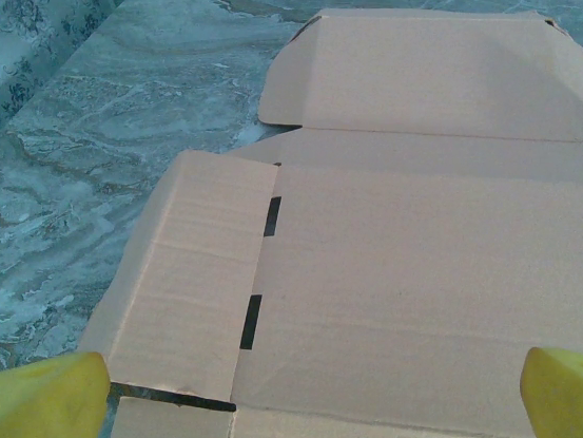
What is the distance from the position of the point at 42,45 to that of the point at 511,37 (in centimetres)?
35.7

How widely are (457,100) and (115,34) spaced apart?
273 millimetres

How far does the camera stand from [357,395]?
0.13m

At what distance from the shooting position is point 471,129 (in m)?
0.20

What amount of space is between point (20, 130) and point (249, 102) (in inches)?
5.75

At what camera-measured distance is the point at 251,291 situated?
150mm

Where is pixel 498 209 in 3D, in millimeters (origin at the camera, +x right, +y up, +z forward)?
(84, 4, 164)

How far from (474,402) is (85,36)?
1.411 feet

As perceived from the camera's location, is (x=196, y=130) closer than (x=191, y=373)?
No

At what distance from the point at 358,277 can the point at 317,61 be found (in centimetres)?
15.0

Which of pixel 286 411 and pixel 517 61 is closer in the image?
pixel 286 411

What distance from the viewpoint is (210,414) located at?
0.419ft

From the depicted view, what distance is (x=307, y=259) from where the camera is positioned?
156 millimetres

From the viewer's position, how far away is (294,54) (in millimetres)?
260

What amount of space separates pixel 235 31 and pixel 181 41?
0.04m

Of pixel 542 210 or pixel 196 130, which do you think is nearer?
pixel 542 210

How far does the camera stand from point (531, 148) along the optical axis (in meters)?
0.19

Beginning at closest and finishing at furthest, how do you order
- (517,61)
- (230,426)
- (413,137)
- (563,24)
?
(230,426) → (413,137) → (517,61) → (563,24)

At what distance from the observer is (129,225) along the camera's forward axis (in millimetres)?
206

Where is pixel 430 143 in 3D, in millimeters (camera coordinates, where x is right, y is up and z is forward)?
(67, 37, 197)

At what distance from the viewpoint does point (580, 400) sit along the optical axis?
72mm

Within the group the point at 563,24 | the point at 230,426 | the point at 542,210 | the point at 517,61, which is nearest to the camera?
the point at 230,426

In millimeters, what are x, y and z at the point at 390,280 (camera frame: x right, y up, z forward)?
(36, -22, 148)
